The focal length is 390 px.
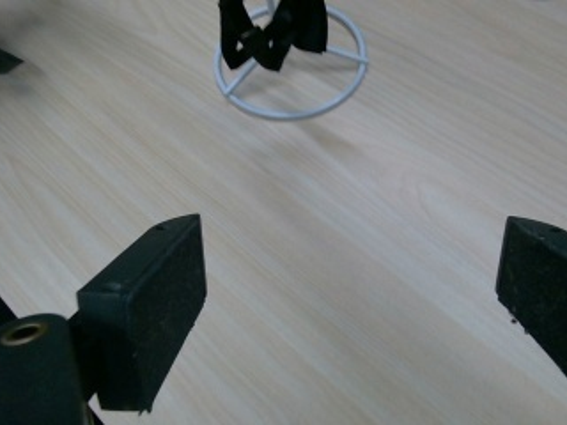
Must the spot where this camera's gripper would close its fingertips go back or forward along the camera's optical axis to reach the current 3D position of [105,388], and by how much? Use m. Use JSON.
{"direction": "back", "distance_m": 0.041}

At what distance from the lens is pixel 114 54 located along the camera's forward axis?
37.8cm

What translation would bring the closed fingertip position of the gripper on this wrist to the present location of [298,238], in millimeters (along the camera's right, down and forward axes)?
(-8, 12, 167)

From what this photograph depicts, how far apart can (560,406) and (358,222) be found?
16.7 cm

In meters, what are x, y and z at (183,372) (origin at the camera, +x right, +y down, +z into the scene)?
(-0.063, 0.102, 0.252)

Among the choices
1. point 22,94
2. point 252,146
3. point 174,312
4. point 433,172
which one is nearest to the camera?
point 174,312

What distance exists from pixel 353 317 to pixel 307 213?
0.270 ft

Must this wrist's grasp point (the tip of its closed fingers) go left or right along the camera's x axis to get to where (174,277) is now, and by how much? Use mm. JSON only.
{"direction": "left", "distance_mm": 41}

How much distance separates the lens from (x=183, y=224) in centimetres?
9.2

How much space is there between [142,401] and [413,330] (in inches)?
8.22

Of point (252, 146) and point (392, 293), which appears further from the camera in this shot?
point (252, 146)

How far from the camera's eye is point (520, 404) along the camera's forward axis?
0.217 metres

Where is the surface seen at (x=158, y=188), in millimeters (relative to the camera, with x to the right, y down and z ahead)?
(-96, -19, 310)

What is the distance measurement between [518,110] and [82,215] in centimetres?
35.7

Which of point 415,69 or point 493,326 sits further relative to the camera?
point 415,69

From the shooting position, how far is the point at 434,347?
0.776 feet

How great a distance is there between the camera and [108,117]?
0.346 meters

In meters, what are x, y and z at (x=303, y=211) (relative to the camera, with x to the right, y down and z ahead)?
(0.016, -0.001, 0.287)

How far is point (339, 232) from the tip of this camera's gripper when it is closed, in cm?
16.7

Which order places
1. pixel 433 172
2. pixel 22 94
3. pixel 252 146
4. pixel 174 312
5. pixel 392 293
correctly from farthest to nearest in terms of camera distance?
pixel 22 94
pixel 252 146
pixel 433 172
pixel 392 293
pixel 174 312

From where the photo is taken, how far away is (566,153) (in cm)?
28.0

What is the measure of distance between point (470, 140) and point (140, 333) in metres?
0.294

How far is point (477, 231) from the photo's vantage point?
26.3 centimetres

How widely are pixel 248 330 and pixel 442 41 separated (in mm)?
299

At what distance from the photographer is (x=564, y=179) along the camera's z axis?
27.1 centimetres

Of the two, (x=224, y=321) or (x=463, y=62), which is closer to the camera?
(x=224, y=321)

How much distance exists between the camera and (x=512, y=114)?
299 millimetres
